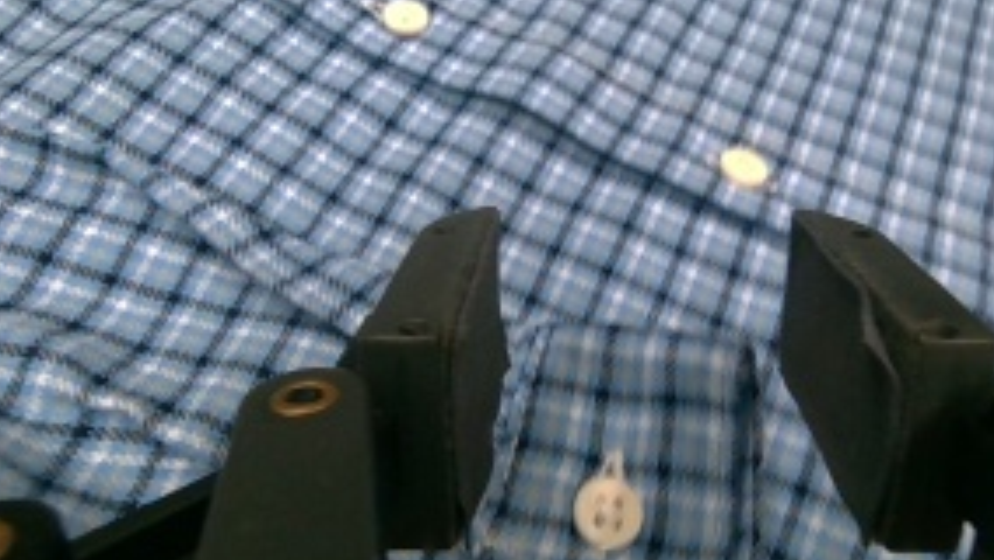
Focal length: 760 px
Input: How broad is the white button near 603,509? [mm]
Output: Looks like 10 millimeters.
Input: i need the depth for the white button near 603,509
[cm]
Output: That's 11.5 centimeters.
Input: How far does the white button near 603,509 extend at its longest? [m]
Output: Around 0.015 meters, longest side.
